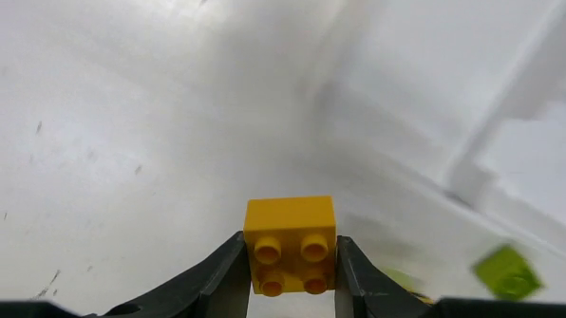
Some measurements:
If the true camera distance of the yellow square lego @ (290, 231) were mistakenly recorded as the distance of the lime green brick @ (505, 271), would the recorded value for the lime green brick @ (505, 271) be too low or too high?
Too low

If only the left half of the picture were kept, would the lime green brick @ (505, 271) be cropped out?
Yes

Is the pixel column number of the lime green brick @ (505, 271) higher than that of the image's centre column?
Yes

